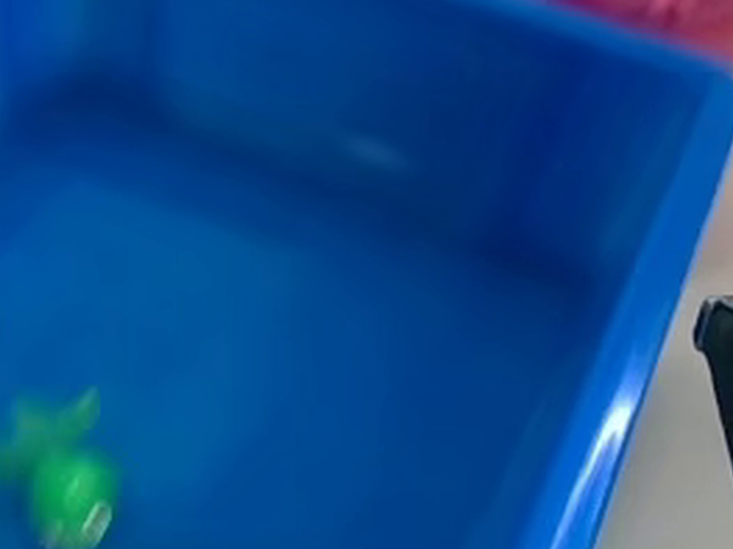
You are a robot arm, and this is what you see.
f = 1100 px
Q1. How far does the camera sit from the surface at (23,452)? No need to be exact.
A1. 23 cm

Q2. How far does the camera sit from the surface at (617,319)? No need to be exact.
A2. 22 cm

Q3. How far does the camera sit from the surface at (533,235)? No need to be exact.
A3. 31 cm

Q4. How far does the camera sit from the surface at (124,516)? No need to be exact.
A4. 23 cm

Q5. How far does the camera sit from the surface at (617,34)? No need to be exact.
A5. 29 cm

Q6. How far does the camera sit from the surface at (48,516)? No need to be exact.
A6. 22 cm

